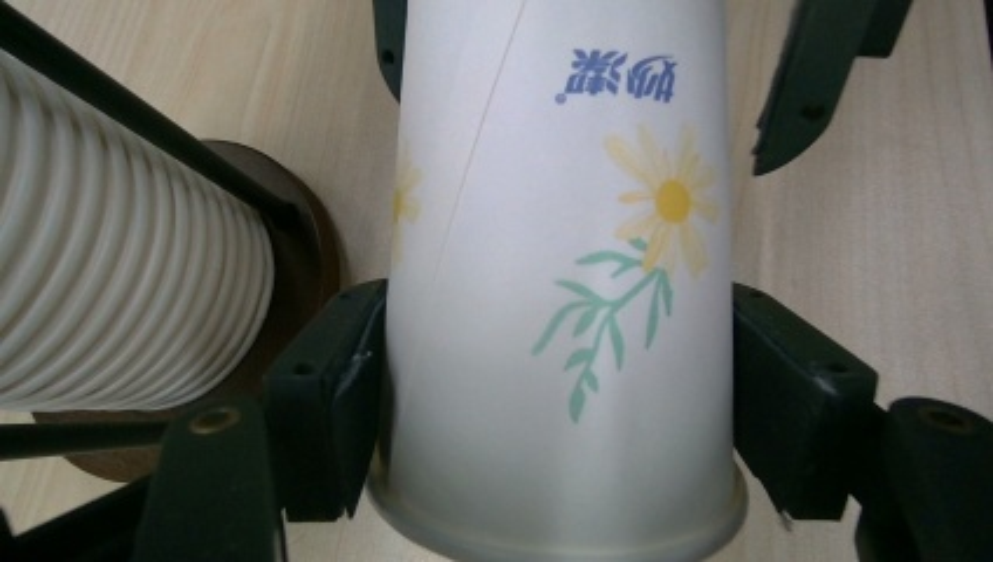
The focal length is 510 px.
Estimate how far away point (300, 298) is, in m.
0.145
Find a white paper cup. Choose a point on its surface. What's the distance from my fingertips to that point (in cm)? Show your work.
Where the fingertips would meet: at (540, 315), depth ≈ 11.4 cm
White paper cup: at (553, 460), depth ≈ 5.5 cm
Forward = object depth - fingertip depth = 5.5 - 11.4 = -5.9 cm
Right of the fingertips ≈ -0.3 cm
Down from the fingertips ≈ 1.2 cm
Straight-line distance = sqrt(forward^2 + right^2 + down^2) = sqrt((-5.9)^2 + (-0.3)^2 + 1.2^2) = 6.0 cm
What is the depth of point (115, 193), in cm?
10.1
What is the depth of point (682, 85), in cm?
6.1
